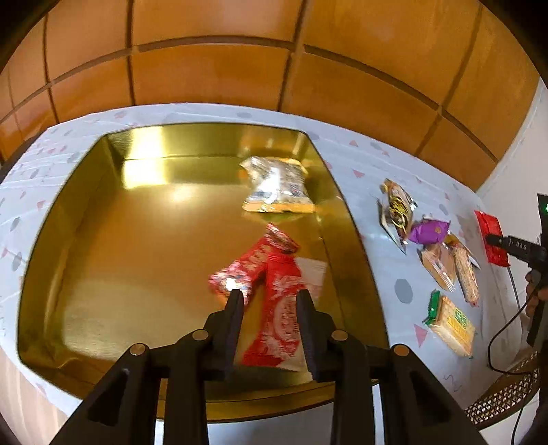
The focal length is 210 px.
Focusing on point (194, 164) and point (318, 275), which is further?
point (194, 164)

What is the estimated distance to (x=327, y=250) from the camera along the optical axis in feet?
0.660

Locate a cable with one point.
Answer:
[489, 354]

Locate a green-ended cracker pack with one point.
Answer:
(451, 322)

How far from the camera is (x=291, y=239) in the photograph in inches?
8.11

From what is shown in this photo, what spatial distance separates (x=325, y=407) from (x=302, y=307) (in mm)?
107

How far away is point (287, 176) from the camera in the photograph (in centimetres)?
21.2

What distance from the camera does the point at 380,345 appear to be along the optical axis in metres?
0.114

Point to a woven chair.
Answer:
(503, 397)

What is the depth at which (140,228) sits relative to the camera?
180mm

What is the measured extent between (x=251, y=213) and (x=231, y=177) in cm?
6.0

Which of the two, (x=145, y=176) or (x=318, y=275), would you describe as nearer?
(x=318, y=275)

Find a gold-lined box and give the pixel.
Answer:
(78, 245)

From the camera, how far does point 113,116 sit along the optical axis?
1.043 ft

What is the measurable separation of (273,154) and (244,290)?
0.190 metres

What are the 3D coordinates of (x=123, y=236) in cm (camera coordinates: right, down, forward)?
(-14.6, -0.3, 17.2)

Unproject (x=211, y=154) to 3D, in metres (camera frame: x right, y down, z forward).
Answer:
(-0.078, -0.110, 0.253)

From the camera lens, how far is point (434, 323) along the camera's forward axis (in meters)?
0.169

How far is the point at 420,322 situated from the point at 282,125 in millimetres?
376

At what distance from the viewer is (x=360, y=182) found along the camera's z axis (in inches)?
11.63
